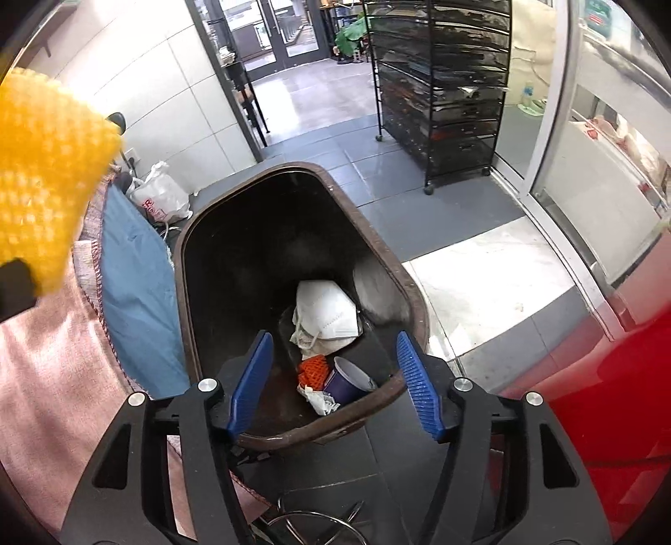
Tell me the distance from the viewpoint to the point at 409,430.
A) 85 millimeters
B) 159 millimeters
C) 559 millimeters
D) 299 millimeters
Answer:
C
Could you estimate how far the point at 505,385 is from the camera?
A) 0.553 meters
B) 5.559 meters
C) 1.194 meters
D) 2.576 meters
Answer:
A
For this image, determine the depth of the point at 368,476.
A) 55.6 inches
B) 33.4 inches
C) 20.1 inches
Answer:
C
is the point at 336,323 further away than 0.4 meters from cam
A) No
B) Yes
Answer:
B
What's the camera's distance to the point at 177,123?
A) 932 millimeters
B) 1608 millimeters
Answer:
A
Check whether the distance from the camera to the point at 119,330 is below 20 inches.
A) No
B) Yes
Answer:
B
